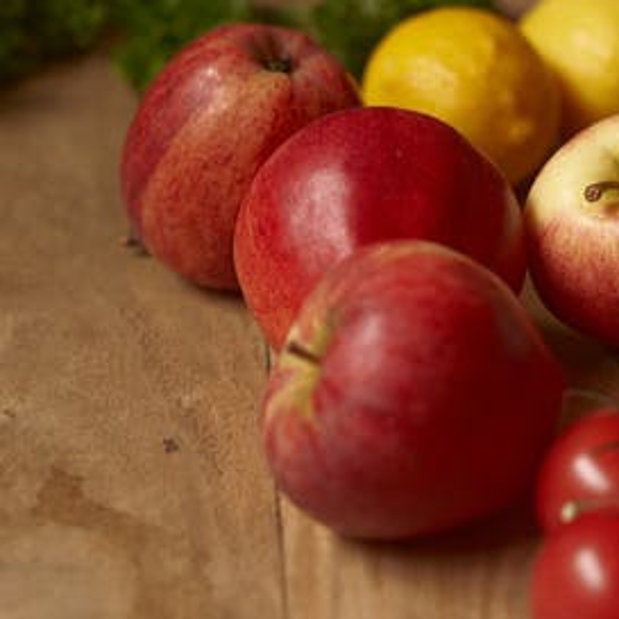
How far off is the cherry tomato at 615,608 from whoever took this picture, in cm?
69.0 centimeters
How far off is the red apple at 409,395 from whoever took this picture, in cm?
73.2 centimeters
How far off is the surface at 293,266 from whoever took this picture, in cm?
80.8 centimeters
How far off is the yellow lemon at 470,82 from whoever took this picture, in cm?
92.8 centimeters
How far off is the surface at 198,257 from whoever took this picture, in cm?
87.7 centimeters
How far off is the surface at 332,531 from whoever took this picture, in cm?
76.3 centimeters
